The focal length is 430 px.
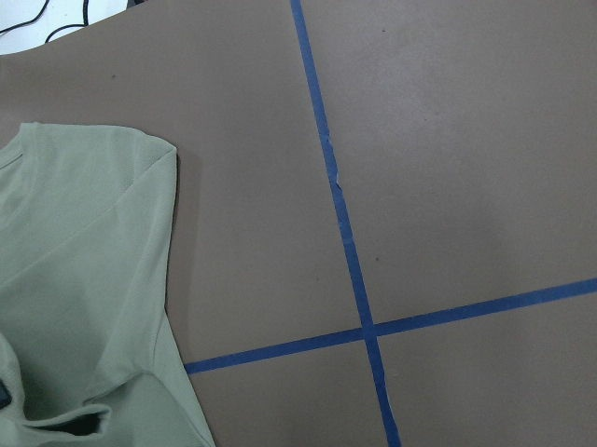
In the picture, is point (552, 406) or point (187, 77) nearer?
point (552, 406)

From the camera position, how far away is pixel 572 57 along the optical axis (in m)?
0.361

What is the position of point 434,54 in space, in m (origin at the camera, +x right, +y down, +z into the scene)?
(0.122, -0.153, 0.392)

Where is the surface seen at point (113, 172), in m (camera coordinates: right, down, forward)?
(-0.196, -0.052, 0.454)

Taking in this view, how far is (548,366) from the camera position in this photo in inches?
12.66

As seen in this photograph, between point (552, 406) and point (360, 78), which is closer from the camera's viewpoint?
point (552, 406)

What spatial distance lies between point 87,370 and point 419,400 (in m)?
0.307

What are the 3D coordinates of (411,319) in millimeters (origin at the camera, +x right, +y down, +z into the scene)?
(92, 80, 352)

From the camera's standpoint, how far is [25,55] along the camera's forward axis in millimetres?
518

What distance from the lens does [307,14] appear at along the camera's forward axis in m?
0.433

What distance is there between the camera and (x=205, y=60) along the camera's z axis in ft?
1.488

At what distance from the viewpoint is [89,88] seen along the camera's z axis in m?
0.485

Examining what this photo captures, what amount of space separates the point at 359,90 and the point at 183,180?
193 millimetres

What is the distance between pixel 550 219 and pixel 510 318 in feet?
0.278

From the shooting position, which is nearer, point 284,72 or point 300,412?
point 300,412

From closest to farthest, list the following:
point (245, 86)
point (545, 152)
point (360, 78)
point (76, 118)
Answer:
point (545, 152)
point (360, 78)
point (245, 86)
point (76, 118)

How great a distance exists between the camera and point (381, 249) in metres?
0.370

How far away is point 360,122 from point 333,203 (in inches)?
3.14

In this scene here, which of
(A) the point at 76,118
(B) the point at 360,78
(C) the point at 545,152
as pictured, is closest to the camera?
(C) the point at 545,152

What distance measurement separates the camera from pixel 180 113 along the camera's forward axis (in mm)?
449

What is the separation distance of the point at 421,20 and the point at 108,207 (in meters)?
0.358

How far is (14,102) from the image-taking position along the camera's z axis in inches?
20.06

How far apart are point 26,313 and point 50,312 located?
31 millimetres
